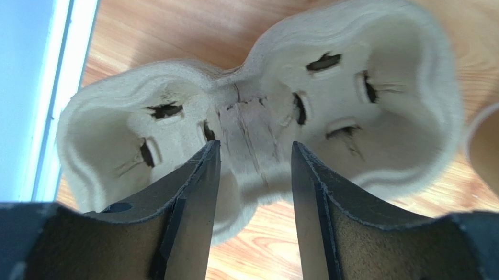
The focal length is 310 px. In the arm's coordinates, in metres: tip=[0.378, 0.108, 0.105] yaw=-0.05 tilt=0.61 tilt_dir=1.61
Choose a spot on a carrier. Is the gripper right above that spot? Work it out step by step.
Carrier: at (378, 115)
Going straight down, the gripper lands at: (257, 139)
Error right in the image ≈ 0.068 m
Error up in the image ≈ 0.009 m
Image right, in the arm's axes = (cos(yaw), sin(yaw)) = (cos(-0.05), sin(-0.05)) = (0.999, -0.050)
Image up, in the arm's axes = (-sin(yaw), cos(yaw)) = (0.050, 0.999)
Move = error right × image right + error up × image up = 0.068 × (0.999, -0.050) + 0.009 × (0.050, 0.999) = (0.068, 0.006) m
New position = tip + move = (0.378, 0.108) + (0.068, 0.006) = (0.446, 0.114) m
Distance to move = √(0.068² + 0.006²) = 0.068 m
Lined up (within 0.02 m)? 0.068 ≥ 0.02, so no
